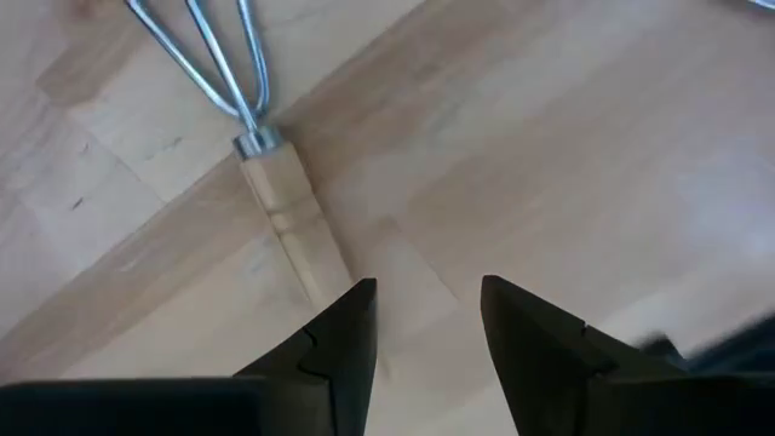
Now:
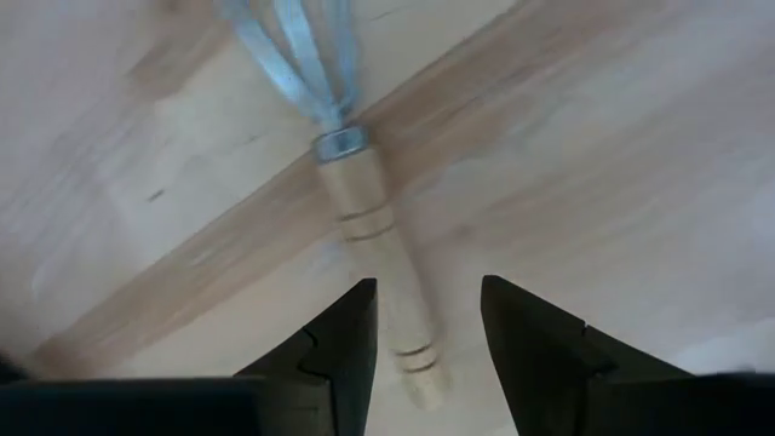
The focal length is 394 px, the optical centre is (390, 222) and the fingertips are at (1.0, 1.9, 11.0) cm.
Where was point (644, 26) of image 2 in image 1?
[530, 26]
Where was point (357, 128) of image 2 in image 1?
[275, 127]
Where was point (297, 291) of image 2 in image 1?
[235, 291]
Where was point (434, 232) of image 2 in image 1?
[361, 225]
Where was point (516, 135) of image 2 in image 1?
[427, 129]
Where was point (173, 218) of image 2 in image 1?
[98, 225]
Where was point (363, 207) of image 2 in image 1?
[286, 202]
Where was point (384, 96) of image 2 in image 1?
[300, 96]
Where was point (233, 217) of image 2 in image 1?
[161, 221]
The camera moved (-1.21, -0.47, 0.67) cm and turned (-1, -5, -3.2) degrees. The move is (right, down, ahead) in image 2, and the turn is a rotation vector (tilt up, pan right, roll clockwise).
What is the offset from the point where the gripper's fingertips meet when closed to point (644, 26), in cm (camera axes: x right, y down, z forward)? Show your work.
In image 1: (530, 26)
Lens distortion: small
With the camera's turn undone = (530, 26) rotated by (1, 5, 3.2) degrees = (583, 19)
Disparity in x = 583 − 644 = -61 px
Pixels from centre = 583 − 390 = 193 px
Depth = (focal length × move right − pixels from centre × move ahead) ÷ disparity = (394 × (-1.21) − 193 × 0.67) ÷ (-61) = (-476.74 − 129.31) ÷ (-61) = -606.05 ÷ (-61) = 9.9 cm
Right of the camera = (x − centre x) × depth ÷ focal length = (644 − 390) × 9.9 ÷ 394 = 6.4 cm
Down from the camera = (y − centre y) × depth ÷ focal length = (26 − 222) × 9.9 ÷ 394 = -4.9 cm
From the fingertips = (right, down, depth) − fingertips = (6.4, -4.9, 9.9) − (1.0, 1.9, 11.0) = (5.4, -6.8, -1.1) cm
Would the fingertips close on that exact spot? no
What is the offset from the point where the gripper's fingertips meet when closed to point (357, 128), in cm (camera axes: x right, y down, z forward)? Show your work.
In image 1: (275, 127)
Lens distortion: small
With the camera's turn undone = (275, 127) rotated by (1, 5, 3.2) degrees = (317, 117)
Disparity in x = 317 − 357 = -40 px
Pixels from centre = 317 − 390 = -73 px
Depth = (focal length × move right − pixels from centre × move ahead) ÷ disparity = (394 × (-1.21) − (-73) × 0.67) ÷ (-40) = (-476.74 − (-48.91)) ÷ (-40) = -427.83 ÷ (-40) = 10.7 cm
Right of the camera = (x − centre x) × depth ÷ focal length = (357 − 390) × 10.7 ÷ 394 = -0.9 cm
Down from the camera = (y − centre y) × depth ÷ focal length = (128 − 222) × 10.7 ÷ 394 = -2.6 cm
From the fingertips = (right, down, depth) − fingertips = (-0.9, -2.6, 10.7) − (1.0, 1.9, 11.0) = (-1.9, -4.5, -0.3) cm
Would the fingertips close on that exact spot? no
